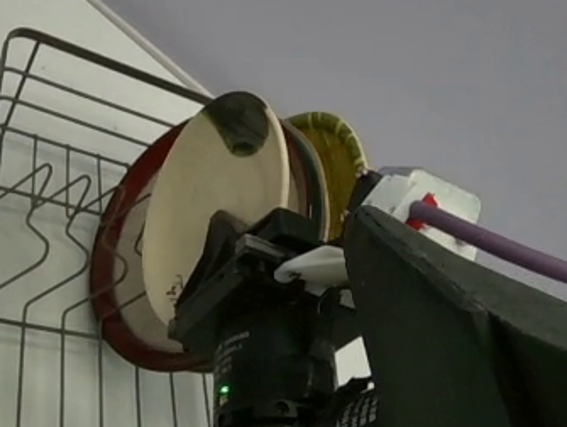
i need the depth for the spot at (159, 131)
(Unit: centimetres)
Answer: 66.8
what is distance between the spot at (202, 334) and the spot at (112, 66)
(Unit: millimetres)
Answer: 269
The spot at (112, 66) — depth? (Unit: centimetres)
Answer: 50.9
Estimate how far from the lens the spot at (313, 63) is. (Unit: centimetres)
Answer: 73.3
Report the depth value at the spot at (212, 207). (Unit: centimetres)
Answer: 44.3
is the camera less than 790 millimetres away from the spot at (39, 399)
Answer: Yep.
